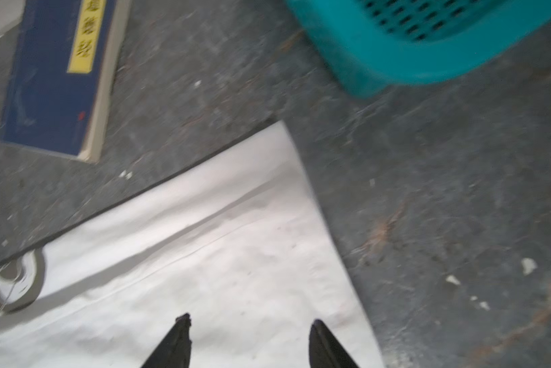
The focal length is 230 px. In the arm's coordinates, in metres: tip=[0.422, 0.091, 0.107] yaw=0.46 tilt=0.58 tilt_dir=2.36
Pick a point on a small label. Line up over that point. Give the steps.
Small label: pixel (86, 19)
Going straight down, the gripper lands at: (273, 273)
Error right in the image ~ -0.182 m
Error up in the image ~ 0.230 m
Image right, in the arm's axes = (cos(yaw), sin(yaw)) = (cos(0.46), sin(0.46)) = (0.896, 0.444)
Image up, in the arm's axes = (-sin(yaw), cos(yaw)) = (-0.444, 0.896)
Move = error right * image right + error up * image up = -0.182 * (0.896, 0.444) + 0.230 * (-0.444, 0.896) = (-0.265, 0.125) m
New position = tip + move = (0.422, 0.091) + (-0.265, 0.125) = (0.157, 0.216) m
Length of the move = sqrt((-0.265)**2 + 0.125**2) = 0.293 m
Lined up to begin with (within 0.02 m)? 0.293 >= 0.02, so no
